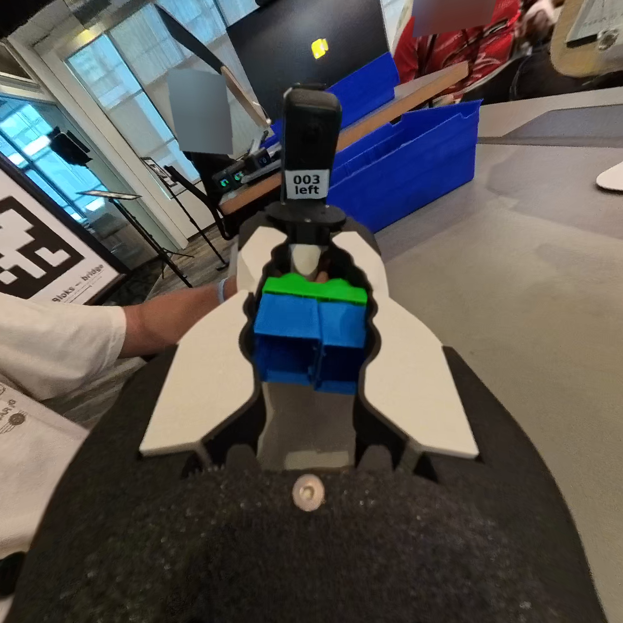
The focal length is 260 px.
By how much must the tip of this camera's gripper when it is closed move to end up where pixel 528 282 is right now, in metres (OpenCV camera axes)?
(0.198, -0.017, 0.095)

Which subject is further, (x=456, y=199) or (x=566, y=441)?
(x=456, y=199)

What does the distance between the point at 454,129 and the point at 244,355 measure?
0.440 meters

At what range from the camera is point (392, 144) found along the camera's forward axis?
1.774 ft

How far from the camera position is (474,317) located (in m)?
0.237

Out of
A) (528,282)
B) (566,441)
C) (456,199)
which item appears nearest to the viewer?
(566,441)

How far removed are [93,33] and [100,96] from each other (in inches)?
26.76

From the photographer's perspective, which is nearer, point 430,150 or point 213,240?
point 430,150

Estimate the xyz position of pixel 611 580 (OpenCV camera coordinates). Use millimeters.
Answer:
(130, 116, 113)

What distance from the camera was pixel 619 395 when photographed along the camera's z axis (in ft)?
0.510

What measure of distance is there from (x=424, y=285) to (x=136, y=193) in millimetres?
5270

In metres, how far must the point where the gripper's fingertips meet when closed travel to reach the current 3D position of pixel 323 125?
0.142

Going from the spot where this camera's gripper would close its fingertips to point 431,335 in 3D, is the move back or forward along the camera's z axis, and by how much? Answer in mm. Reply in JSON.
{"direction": "back", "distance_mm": 49}

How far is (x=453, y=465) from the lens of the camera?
5.7cm

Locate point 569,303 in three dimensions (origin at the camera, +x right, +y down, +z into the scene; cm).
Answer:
(20.5, -0.6, 20.8)

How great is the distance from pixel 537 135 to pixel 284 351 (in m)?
0.574

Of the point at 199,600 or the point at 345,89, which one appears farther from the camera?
the point at 345,89

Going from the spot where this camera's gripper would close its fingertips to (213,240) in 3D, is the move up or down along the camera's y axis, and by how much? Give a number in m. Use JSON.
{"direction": "up", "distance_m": 1.161}

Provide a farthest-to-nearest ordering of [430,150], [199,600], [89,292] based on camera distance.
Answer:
1. [89,292]
2. [430,150]
3. [199,600]

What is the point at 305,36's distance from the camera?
291.4cm

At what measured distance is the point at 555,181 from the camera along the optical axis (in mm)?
325

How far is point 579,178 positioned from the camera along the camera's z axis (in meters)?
0.310

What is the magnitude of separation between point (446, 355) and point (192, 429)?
3.10 inches

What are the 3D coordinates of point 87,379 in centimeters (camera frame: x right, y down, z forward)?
(-33.6, 10.3, 39.3)

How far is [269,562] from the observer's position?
0.041 m

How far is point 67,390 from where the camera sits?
38.3cm

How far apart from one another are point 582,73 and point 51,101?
17.896 feet
